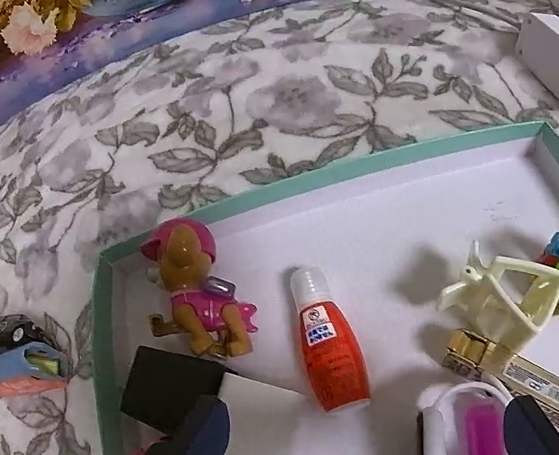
In terms of distance to the camera, which is greater: the spot at pixel (519, 448) or the white plug @ (258, 421)? Answer in JSON.
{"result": "white plug @ (258, 421)"}
Give me the range from the camera to the black block @ (171, 379). Give it in centimeters. Answer in JSON.
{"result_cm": 18.7}
Work out whether the grey floral cloth @ (337, 86) or the gold box @ (518, 374) is the more distant one. Answer in JSON.
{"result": "grey floral cloth"}
At what distance from the camera does the orange glue bottle @ (332, 354) appear, in centimeters? Answer in JSON.
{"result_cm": 18.0}
ok so the spot at pixel (123, 316) and the pink-capped toy dog @ (198, 287), which one is further away from the camera in this shot
Answer in JSON.
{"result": "spot at pixel (123, 316)"}
the depth at the spot at pixel (509, 176), in centimeters? Answer in JSON.
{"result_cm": 22.9}
